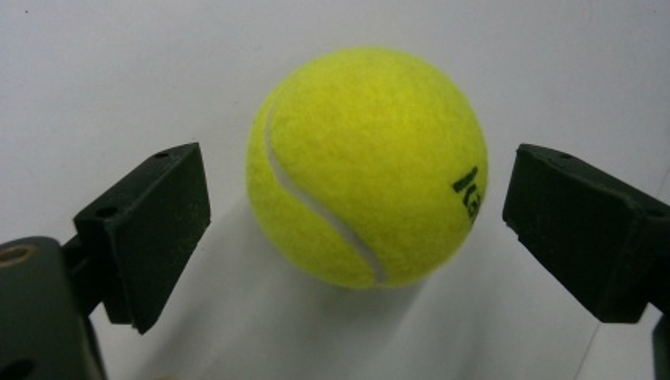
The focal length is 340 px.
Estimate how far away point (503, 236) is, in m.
0.135
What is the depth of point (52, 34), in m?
0.137
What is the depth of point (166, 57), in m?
0.141
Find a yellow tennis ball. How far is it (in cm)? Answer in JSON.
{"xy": [367, 167], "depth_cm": 6.9}
